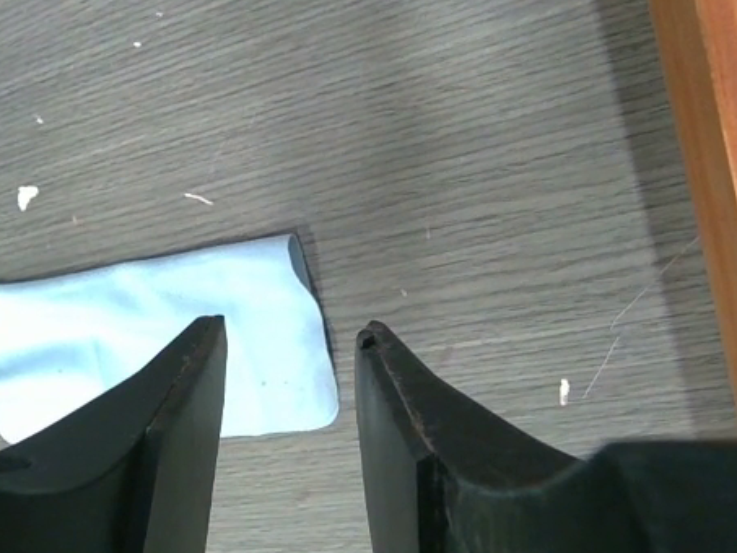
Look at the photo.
How far away does the point at [724, 262] sit from the point where this was shot, in millimetres? Return JSON.
Answer: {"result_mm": 168}
How far away does the point at [147, 407] sit from the point where this was shot, in millimetres? Return JSON.
Answer: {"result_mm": 93}
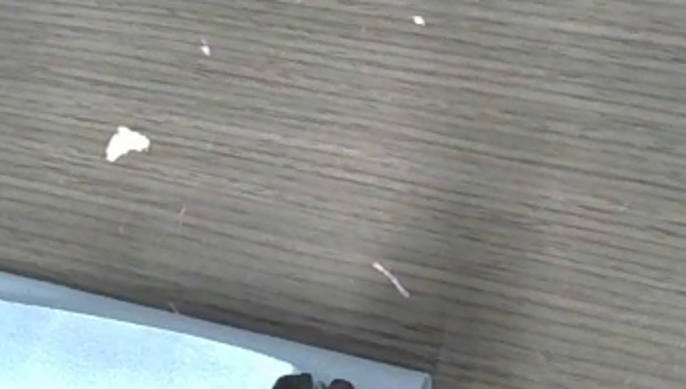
How far away does the point at [345, 82] sit from the point where this was shot, in millimetres? Return JSON.
Answer: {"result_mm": 176}
How far away does the point at [429, 346] sit from the point where this was shot, in millimetres? Return JSON.
Answer: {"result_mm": 173}
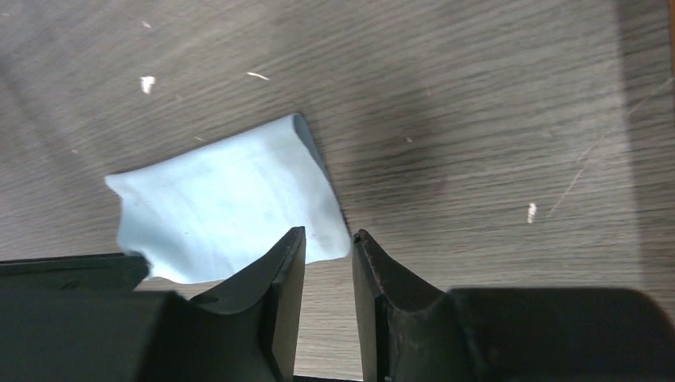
How far away does the point at [269, 93] sit from the point where this was shot, in millimetres? Return JSON.
Answer: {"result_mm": 150}
How far away does the point at [197, 52] sit from the point where this was shot, in millimetres? Return JSON.
Answer: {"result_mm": 154}
